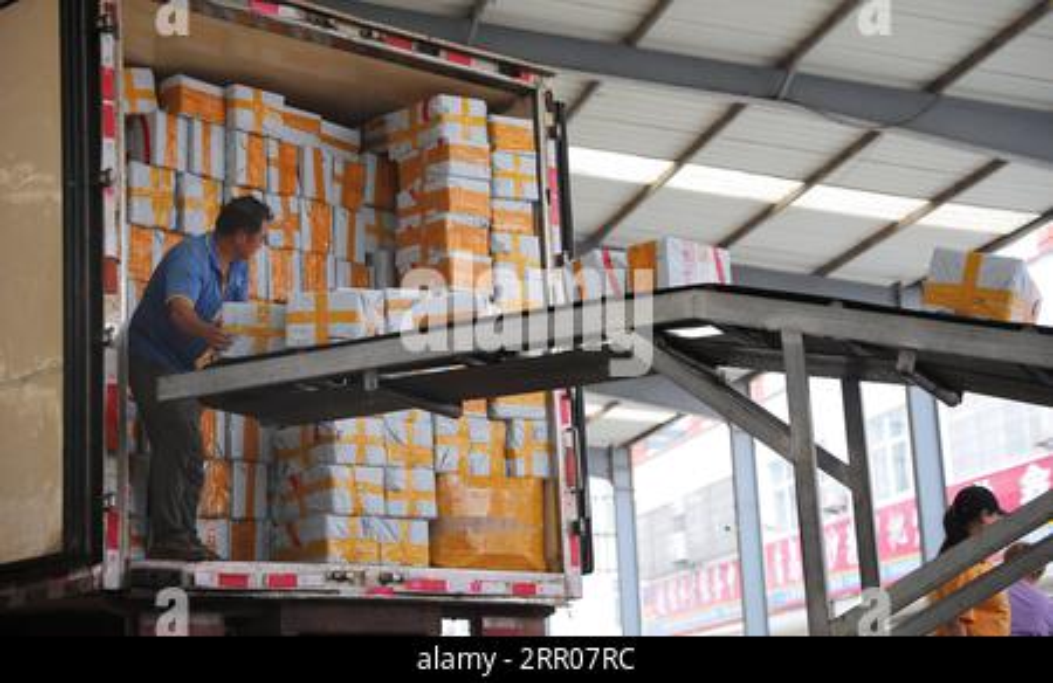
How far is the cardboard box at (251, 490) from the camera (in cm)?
735.2
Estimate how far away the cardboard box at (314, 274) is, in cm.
776.4
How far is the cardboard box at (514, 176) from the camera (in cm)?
809.4
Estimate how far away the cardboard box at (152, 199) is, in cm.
726.6
